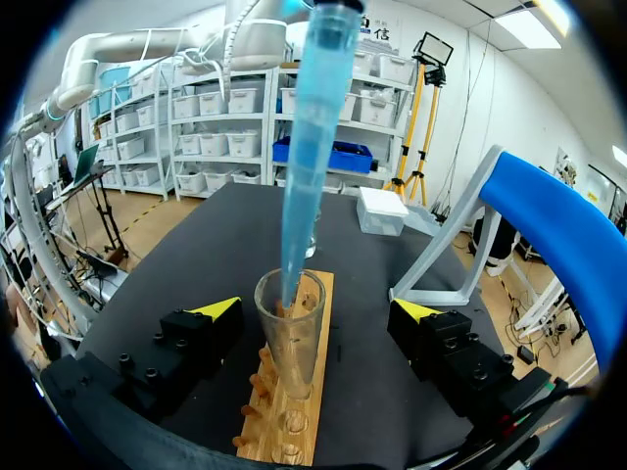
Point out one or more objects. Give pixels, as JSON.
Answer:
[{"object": "test tube", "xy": [291, 343]}]

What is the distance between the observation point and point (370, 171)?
1.747 meters

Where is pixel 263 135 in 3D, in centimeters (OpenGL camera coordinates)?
(-47.5, 81.2, -162.9)

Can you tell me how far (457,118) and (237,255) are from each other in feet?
8.368

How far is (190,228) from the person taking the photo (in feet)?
1.369

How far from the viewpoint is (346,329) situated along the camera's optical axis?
0.853 feet

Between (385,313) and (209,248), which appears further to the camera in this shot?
(209,248)

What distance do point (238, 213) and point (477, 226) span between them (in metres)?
1.493

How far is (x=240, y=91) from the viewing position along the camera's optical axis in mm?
1418

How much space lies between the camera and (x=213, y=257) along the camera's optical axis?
35.2 cm

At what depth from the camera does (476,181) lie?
0.189 metres

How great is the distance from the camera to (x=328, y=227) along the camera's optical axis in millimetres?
480

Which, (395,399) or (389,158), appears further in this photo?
(389,158)

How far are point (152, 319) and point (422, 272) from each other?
0.409m

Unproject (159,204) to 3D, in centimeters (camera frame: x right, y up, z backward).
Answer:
(-194.8, 30.5, -198.4)

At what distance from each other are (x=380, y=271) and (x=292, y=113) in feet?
5.342

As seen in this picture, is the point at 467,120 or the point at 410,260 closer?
the point at 410,260

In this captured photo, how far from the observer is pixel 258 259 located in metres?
0.363
